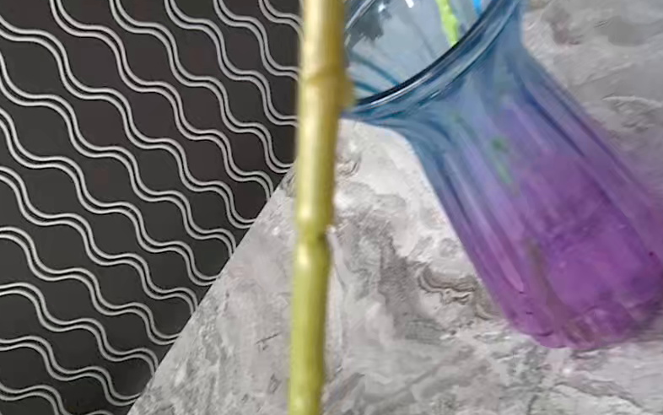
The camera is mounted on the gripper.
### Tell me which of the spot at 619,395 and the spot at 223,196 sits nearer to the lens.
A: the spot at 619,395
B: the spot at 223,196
A

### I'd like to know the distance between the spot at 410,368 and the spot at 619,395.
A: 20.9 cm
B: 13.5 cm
B

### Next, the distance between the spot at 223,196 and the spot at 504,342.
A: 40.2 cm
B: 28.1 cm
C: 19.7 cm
A

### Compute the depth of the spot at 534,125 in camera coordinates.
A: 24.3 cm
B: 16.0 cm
A

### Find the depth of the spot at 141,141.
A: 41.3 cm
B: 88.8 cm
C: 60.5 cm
C

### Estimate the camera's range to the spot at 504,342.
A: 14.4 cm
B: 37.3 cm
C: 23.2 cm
B

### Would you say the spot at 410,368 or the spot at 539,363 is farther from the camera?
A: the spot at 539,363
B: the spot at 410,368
B

